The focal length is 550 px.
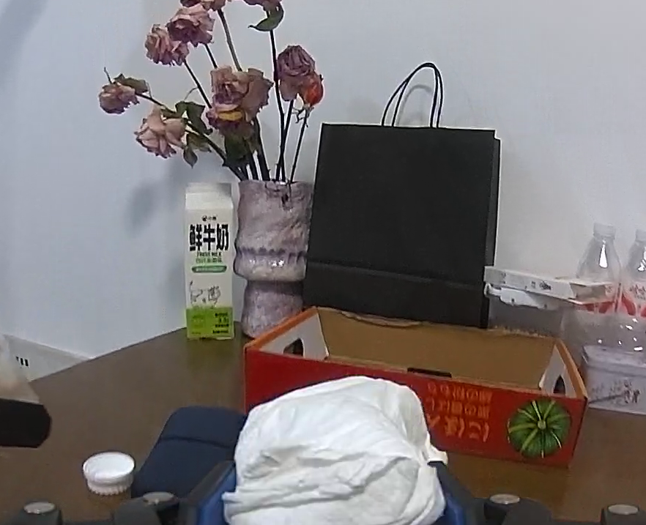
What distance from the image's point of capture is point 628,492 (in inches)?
15.34

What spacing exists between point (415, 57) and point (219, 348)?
0.527 metres

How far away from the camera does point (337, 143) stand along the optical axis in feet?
2.458

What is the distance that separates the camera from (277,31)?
88.2cm

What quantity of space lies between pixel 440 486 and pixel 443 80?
0.762 meters

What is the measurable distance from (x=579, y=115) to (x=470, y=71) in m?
0.173

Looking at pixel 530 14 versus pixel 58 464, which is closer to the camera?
pixel 58 464

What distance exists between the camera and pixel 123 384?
1.951ft

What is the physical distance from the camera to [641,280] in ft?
2.153

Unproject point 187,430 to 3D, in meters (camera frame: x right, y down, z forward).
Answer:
(-0.109, 0.131, 0.410)

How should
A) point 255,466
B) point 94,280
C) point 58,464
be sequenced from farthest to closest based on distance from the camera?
point 94,280
point 58,464
point 255,466

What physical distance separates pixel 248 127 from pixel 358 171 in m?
0.161

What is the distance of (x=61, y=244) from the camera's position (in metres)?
1.148

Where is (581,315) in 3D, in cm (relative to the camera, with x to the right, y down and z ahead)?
(34.9, 6.3, 67.6)

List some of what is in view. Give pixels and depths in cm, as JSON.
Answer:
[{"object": "bunched white cloth", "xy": [335, 476], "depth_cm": 10.4}]

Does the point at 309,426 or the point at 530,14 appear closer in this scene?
the point at 309,426

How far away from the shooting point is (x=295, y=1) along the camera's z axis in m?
0.864

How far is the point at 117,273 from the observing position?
1.080 metres
